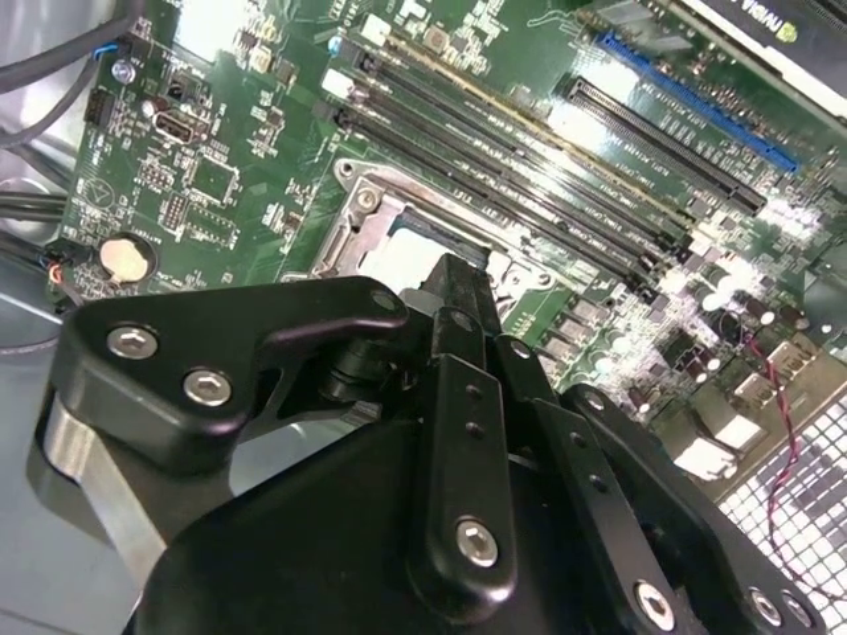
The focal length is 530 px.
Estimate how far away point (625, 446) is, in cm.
10.5
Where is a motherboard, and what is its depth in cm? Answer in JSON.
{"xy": [642, 188], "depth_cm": 20.8}
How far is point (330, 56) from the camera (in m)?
0.190
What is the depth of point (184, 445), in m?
0.066
